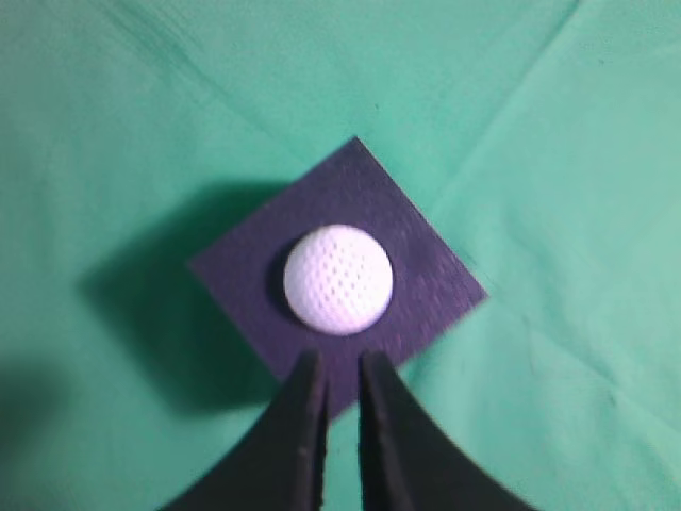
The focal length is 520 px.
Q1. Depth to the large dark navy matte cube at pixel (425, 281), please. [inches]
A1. It's 8 in away.

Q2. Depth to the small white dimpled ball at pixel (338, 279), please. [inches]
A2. Its depth is about 7 in.

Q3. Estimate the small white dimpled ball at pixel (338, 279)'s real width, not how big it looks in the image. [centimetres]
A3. Around 4 cm across.

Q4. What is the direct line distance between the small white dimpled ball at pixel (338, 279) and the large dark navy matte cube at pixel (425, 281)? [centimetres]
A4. Around 4 cm.

